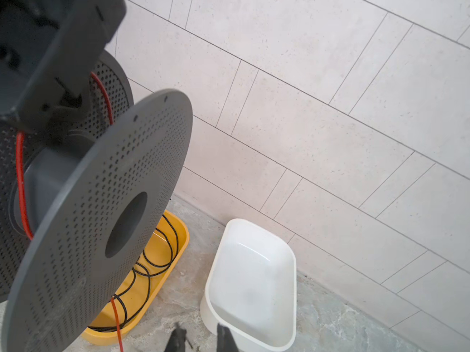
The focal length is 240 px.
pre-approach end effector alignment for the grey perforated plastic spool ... 4.8cm to the left, 3.1cm up.
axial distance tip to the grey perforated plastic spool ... 4.4cm.
